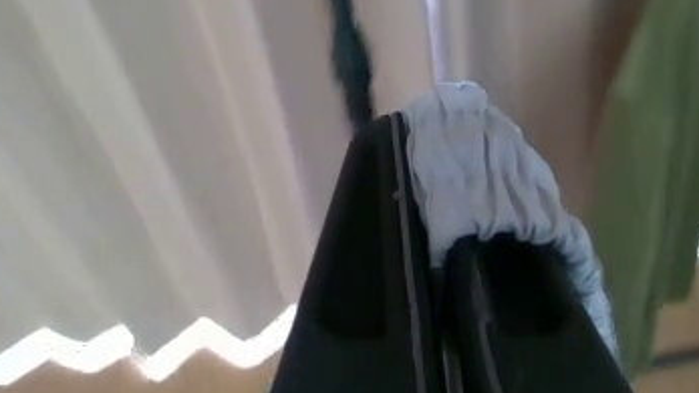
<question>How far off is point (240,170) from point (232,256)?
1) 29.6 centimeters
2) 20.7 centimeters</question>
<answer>2</answer>
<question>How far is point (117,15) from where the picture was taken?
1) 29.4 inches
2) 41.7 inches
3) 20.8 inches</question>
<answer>1</answer>
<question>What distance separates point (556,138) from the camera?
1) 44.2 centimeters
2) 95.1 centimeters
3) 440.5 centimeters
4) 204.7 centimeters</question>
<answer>2</answer>
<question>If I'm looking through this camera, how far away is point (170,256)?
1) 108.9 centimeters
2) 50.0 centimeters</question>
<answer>1</answer>
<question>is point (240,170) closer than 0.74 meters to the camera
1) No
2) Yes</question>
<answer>1</answer>
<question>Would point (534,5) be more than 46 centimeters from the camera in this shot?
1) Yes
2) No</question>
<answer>1</answer>
